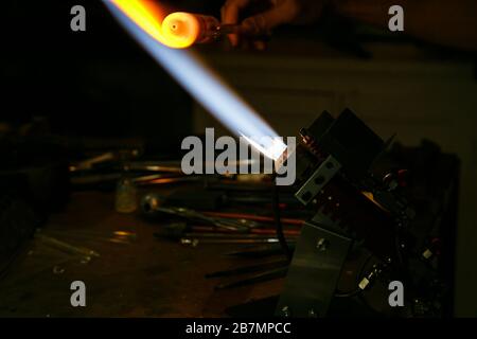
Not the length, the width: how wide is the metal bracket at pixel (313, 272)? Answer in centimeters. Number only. 8
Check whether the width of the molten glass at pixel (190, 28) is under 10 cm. Yes
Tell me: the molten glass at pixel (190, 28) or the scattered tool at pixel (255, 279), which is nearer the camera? molten glass
